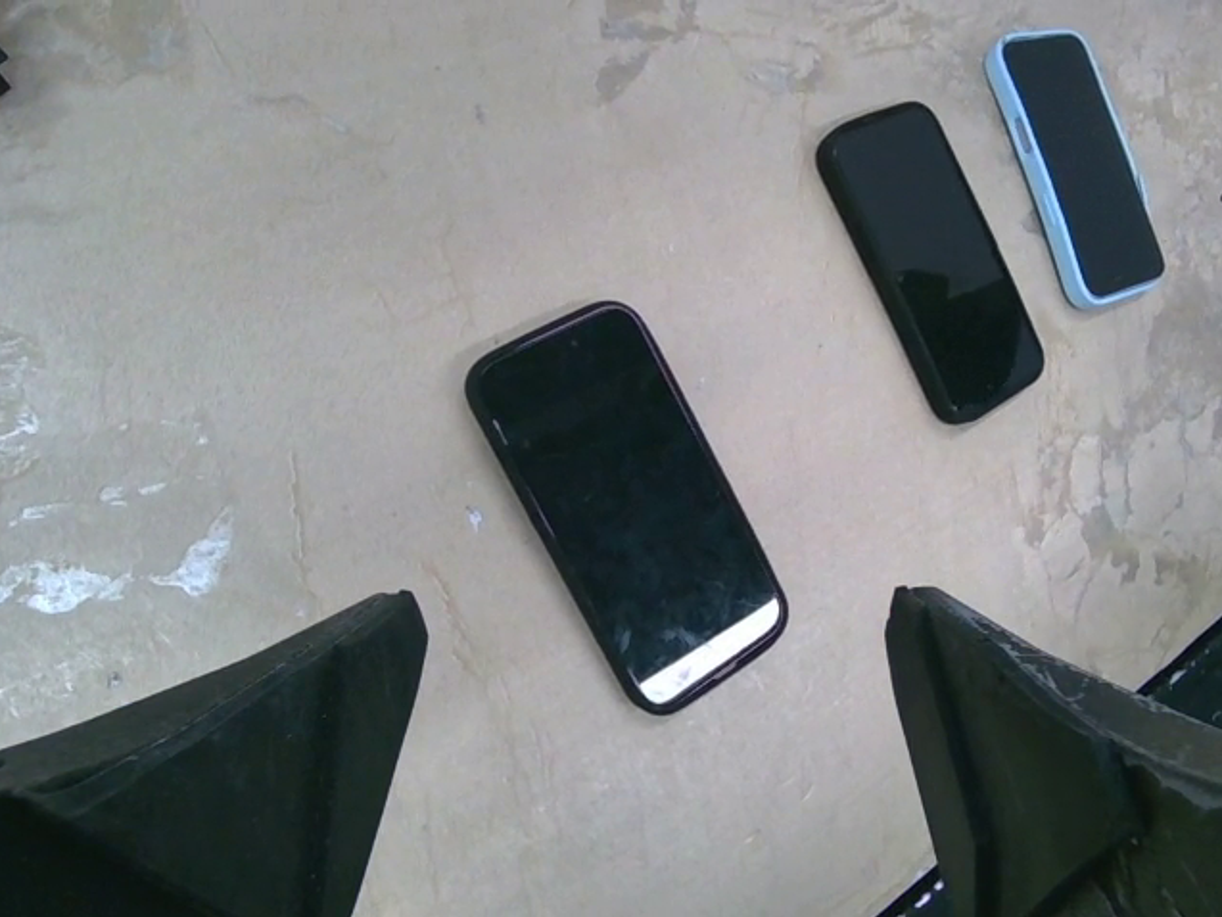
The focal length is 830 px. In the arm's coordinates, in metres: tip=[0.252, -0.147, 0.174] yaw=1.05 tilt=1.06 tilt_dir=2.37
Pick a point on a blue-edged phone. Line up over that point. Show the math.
Blue-edged phone: at (1075, 158)
Going straight down, the gripper lands at: (492, 609)
Error right in the image ~ 0.294 m
Error up in the image ~ 0.239 m
Image right, in the arm's axes = (cos(yaw), sin(yaw)) = (cos(1.05), sin(1.05)) = (0.498, 0.867)
Image up, in the arm's axes = (-sin(yaw), cos(yaw)) = (-0.867, 0.498)
Move = error right * image right + error up * image up = 0.294 * (0.498, 0.867) + 0.239 * (-0.867, 0.498) = (-0.061, 0.374) m
Goal = tip + move = (0.252, -0.147) + (-0.061, 0.374) = (0.191, 0.227) m
Distance to move = sqrt((-0.061)**2 + 0.374**2) = 0.379 m
Lined up already (within 0.02 m)? 0.379 >= 0.02, so no
